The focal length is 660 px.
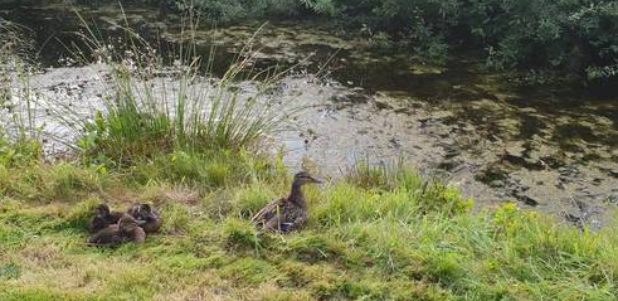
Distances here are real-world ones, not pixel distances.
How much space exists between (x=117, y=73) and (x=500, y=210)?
3135 millimetres

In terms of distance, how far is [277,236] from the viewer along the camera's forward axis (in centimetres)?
391

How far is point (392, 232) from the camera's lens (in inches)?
158

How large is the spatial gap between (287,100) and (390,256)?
4261mm

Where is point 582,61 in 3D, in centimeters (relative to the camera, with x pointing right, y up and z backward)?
(379, 124, -910)

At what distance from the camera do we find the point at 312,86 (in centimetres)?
835

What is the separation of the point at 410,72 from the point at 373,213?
5.04 meters

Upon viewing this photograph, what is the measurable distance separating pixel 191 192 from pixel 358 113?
10.4ft

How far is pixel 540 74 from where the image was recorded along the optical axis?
9.04 meters

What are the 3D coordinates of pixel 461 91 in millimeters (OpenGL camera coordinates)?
(1941, 754, -8397)

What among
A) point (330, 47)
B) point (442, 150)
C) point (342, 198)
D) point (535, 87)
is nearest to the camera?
point (342, 198)

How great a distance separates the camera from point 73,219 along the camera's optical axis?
164 inches

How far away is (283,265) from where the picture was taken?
3.68 m

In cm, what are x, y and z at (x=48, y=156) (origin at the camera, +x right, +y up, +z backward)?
(-208, -5, -536)

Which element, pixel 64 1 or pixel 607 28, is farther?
pixel 64 1

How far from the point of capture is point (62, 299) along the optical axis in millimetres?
3219

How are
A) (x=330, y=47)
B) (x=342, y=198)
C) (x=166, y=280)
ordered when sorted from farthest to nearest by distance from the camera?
1. (x=330, y=47)
2. (x=342, y=198)
3. (x=166, y=280)

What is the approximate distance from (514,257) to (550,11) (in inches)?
233

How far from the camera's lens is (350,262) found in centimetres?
377

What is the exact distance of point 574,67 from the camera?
903 cm

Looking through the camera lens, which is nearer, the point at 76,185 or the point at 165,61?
the point at 76,185

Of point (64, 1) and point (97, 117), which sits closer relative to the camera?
point (97, 117)

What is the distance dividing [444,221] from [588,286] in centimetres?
105
